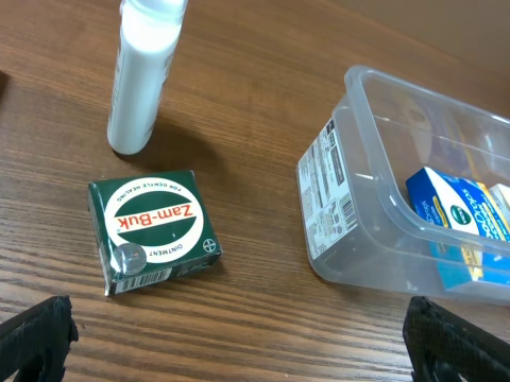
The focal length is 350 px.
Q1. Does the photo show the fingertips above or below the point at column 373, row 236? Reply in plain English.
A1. The fingertips appear below the point at column 373, row 236 in the photo.

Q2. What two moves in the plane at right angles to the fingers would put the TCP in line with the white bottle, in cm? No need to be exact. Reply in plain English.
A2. About 5 cm left and 8 cm up.

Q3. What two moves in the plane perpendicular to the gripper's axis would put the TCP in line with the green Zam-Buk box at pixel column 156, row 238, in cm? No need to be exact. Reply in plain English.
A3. You'd move 5 cm left and 3 cm down.

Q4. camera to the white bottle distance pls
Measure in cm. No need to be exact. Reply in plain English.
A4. 18 cm or so.

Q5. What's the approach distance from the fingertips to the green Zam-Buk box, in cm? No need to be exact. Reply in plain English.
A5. Approximately 9 cm.

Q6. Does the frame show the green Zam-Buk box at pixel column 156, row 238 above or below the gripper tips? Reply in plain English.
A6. The green Zam-Buk box at pixel column 156, row 238 appears above the gripper tips in the frame.

